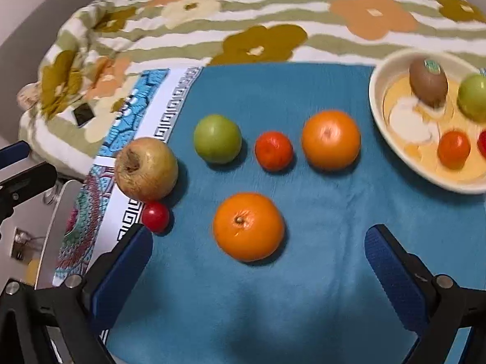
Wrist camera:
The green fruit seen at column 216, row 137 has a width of 5.2 centimetres.
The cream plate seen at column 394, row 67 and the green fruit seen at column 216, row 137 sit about 23.2 centimetres from each other.
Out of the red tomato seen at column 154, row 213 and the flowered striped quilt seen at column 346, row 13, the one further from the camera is the flowered striped quilt.
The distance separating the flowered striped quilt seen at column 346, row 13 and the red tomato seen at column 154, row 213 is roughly 77.1 centimetres.
